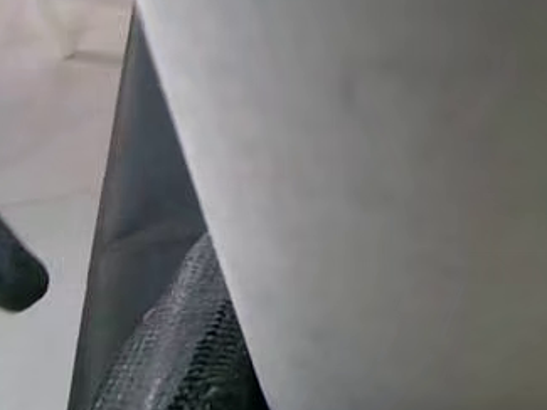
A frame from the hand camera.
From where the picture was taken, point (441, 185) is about 47 millimeters away.
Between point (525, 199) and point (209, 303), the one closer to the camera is point (525, 199).
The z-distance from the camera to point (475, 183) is 46 millimeters.
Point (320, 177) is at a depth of 49 millimeters.
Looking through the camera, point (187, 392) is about 62 millimeters away.
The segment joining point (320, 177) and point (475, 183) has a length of 11 millimeters.
